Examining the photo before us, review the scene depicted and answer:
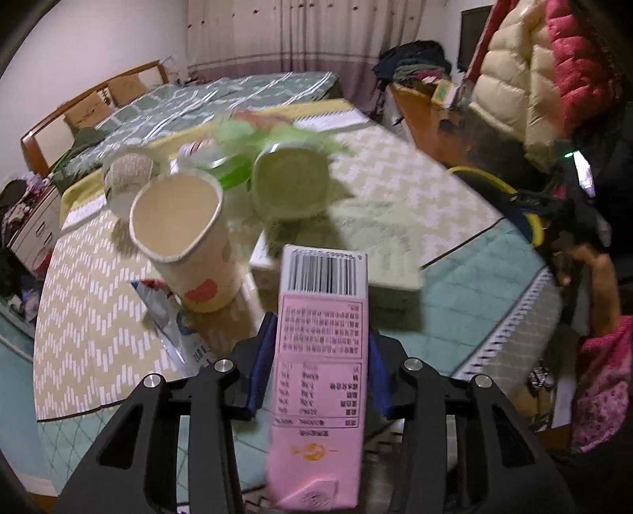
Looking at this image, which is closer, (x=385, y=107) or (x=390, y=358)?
(x=390, y=358)

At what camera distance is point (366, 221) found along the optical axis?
190 mm

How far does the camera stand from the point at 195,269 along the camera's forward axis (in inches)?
4.61

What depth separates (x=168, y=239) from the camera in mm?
135

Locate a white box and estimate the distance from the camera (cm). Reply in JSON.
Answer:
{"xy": [379, 260], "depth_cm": 16.6}

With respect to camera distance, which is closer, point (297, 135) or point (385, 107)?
point (297, 135)

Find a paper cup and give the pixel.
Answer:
[186,240]

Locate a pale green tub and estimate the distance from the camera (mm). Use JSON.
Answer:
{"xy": [290, 184], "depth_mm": 149}

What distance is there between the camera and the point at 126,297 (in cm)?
17.4

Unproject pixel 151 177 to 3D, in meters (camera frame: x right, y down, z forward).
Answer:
(-0.176, -0.091, 0.209)

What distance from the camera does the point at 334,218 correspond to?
7.54 inches

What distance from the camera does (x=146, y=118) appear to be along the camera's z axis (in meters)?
1.168

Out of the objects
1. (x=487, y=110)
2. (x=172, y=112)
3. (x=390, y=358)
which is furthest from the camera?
(x=172, y=112)

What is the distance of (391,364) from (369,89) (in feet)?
10.380

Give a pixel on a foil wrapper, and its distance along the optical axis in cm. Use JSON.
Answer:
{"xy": [166, 316], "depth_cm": 14.5}

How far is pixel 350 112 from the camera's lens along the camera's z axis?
16.63 inches

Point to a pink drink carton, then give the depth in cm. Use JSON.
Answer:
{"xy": [321, 356], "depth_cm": 9.1}

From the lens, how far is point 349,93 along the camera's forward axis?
2.437 metres

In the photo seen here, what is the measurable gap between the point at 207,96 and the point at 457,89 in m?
1.777

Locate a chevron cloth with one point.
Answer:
[87, 316]

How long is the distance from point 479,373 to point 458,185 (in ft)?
0.840

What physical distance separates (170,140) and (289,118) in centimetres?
22.6

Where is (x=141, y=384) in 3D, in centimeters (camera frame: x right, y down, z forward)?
(-5.7, 4.1, 5.7)
